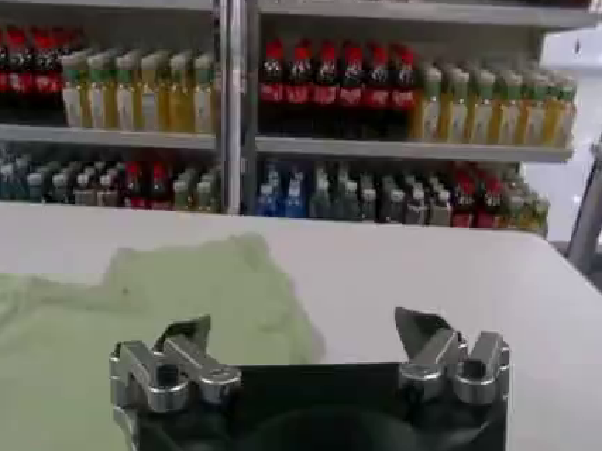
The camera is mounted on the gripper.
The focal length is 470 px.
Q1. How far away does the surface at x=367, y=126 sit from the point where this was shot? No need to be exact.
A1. 4 ft

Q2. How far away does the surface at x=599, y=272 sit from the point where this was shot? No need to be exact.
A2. 7 ft

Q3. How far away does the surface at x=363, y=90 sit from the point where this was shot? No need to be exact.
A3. 4 ft

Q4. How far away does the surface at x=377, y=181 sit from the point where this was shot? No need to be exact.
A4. 5 ft

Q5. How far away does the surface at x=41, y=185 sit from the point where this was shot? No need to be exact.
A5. 4 ft

